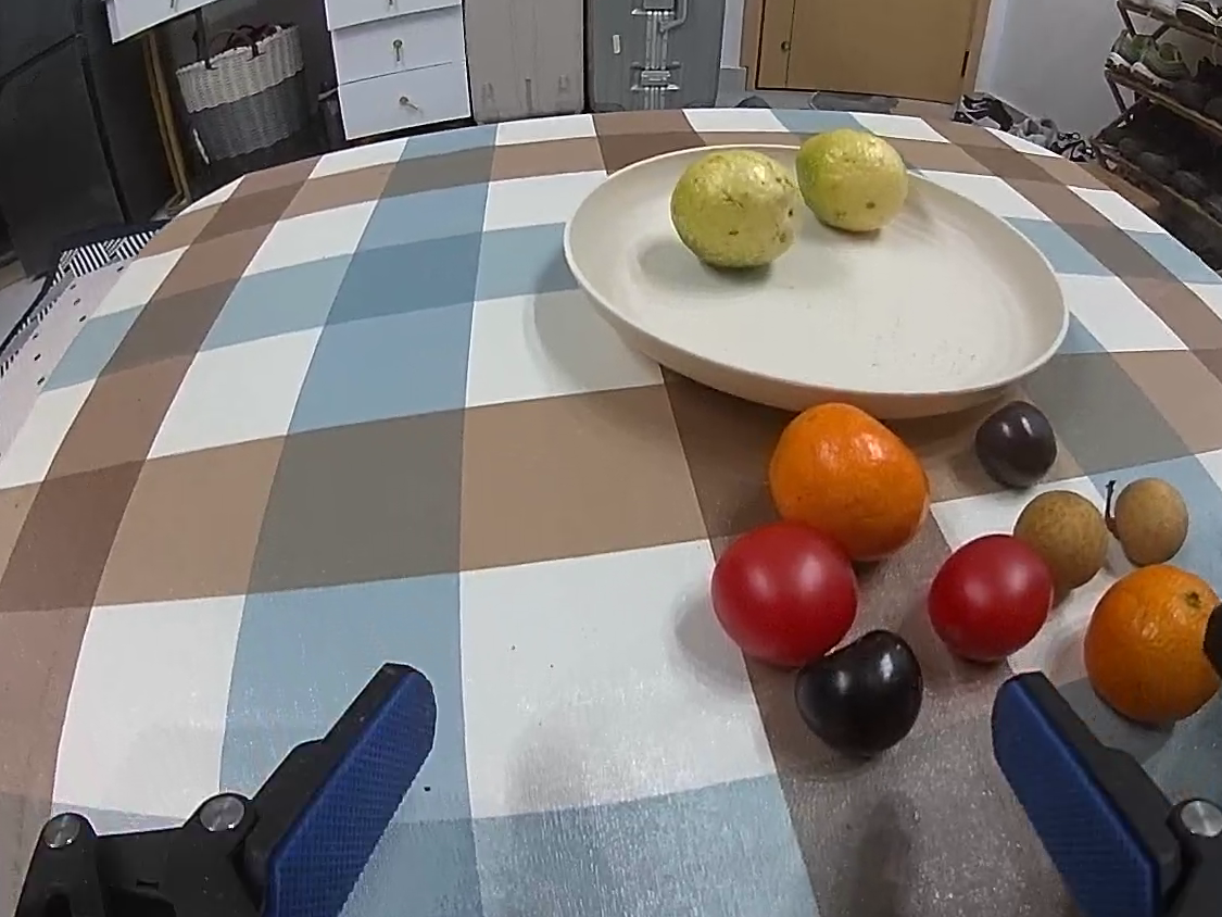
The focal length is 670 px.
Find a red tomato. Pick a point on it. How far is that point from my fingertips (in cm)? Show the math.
Where the fingertips would meet: at (710, 653), depth ≈ 13.1 cm
Red tomato: at (781, 583), depth ≈ 15.4 cm
Ahead = object depth - fingertip depth = 15.4 - 13.1 = 2.3 cm
Right of the fingertips ≈ 1.7 cm
Down from the fingertips ≈ -1.0 cm
Total distance = √(ahead² + right² + down²) = √(2.3² + 1.7² + (-1.0)²) = 3.0 cm
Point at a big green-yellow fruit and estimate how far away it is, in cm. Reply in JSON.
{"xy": [732, 201], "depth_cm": 26.1}
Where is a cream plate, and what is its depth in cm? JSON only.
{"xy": [926, 314], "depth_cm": 28.3}
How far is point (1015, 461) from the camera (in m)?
0.21
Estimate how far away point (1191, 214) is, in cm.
133.5
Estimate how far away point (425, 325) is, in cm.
26.3
